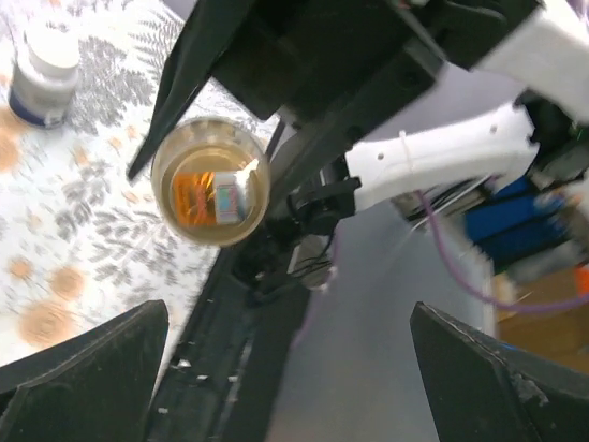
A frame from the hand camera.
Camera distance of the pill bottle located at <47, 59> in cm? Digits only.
35.3

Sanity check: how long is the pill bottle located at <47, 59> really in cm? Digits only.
9.2

